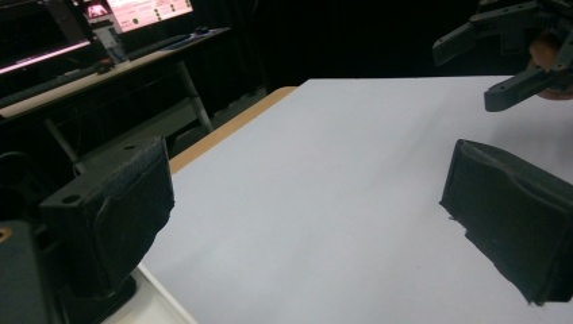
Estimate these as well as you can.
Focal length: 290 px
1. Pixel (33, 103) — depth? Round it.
40 in
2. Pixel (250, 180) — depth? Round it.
16 in
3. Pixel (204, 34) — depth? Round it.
58 in
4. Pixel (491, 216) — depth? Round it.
3 in
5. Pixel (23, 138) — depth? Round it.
54 in
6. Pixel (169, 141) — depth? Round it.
87 in
